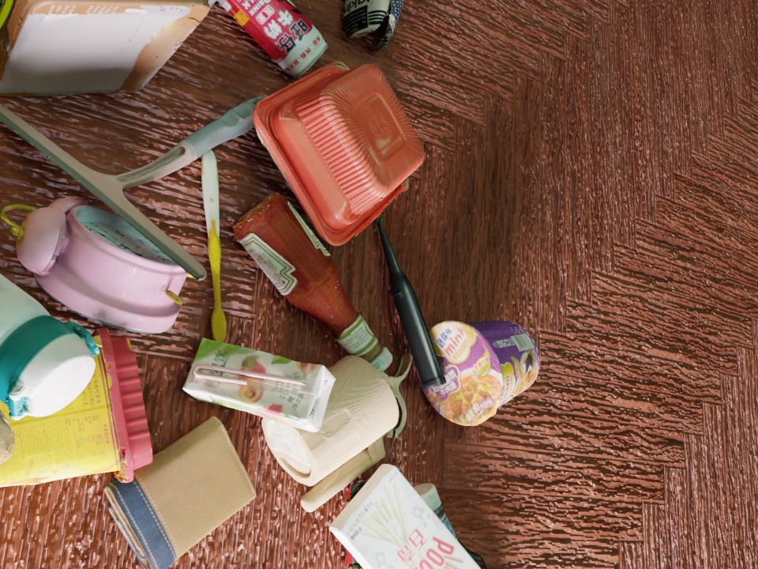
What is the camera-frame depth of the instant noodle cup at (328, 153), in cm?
74.1
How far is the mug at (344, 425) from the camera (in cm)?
69.4
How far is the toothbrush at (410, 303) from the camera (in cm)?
77.9
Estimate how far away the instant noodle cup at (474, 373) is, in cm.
79.0
